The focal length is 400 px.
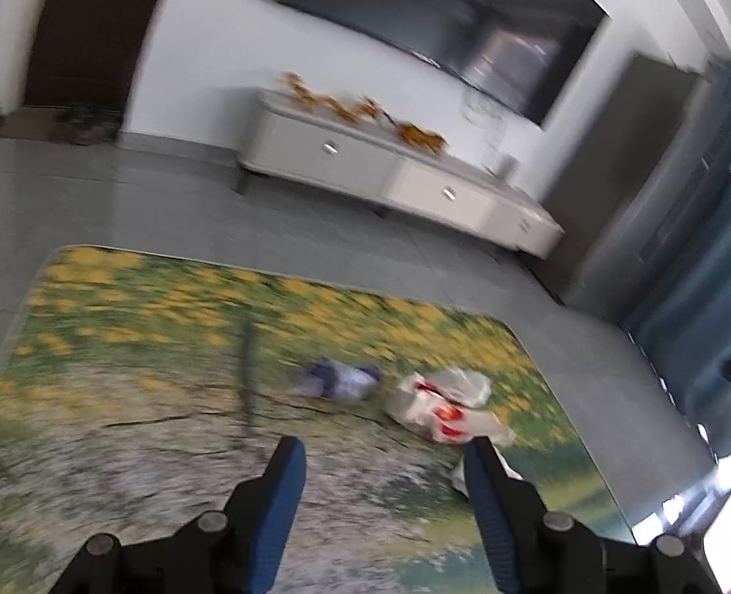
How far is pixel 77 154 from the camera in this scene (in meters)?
1.369

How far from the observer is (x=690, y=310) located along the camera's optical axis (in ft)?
6.666

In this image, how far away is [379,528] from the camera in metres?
0.244

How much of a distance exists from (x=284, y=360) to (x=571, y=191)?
2427 mm

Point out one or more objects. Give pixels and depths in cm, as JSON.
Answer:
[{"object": "small bluish scrap", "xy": [343, 378], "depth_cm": 30.7}]

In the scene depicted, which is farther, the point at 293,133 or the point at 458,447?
the point at 293,133

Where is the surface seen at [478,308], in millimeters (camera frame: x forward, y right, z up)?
(1681, 487, -47)

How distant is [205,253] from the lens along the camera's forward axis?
120.3 centimetres

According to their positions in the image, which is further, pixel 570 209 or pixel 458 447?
pixel 570 209

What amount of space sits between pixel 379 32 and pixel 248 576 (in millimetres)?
1922

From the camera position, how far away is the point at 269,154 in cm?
152.7

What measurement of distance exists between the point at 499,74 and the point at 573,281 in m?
1.252

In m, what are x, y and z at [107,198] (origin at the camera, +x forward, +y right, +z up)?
(1.224, -0.954, 0.391)

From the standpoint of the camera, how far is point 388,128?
71.14 inches

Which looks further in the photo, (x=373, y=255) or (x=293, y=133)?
(x=373, y=255)

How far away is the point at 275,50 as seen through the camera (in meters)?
1.494

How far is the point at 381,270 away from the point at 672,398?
2.176 metres

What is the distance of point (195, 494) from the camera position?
8.34 inches
